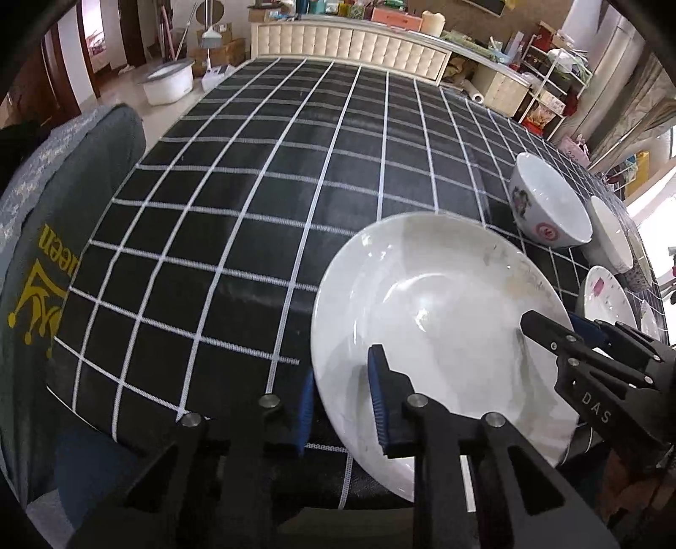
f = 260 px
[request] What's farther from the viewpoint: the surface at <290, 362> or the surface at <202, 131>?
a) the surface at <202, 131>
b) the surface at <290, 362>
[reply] a
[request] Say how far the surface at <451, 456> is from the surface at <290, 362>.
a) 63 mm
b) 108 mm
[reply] b
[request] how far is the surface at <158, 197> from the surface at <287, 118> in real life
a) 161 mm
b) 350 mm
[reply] a
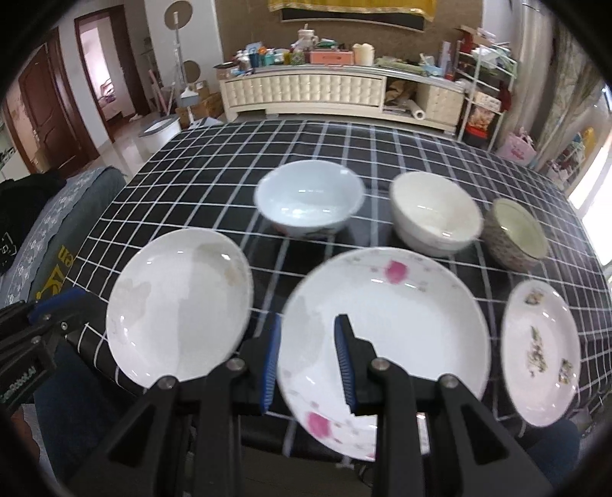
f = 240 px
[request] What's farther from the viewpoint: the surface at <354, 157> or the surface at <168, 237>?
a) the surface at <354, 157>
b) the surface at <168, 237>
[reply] a
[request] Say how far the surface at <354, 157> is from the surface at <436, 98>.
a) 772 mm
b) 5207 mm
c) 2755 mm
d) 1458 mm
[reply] d
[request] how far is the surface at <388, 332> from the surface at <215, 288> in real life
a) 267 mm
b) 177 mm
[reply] b
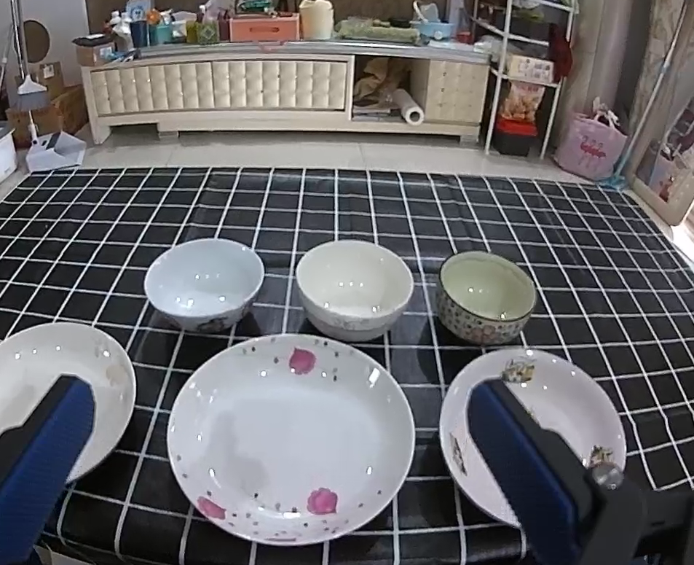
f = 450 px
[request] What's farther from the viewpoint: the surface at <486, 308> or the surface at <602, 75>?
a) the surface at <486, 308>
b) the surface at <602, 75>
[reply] b
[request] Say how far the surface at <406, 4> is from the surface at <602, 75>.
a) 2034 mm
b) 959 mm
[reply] b
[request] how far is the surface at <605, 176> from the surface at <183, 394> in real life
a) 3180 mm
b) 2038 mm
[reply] b
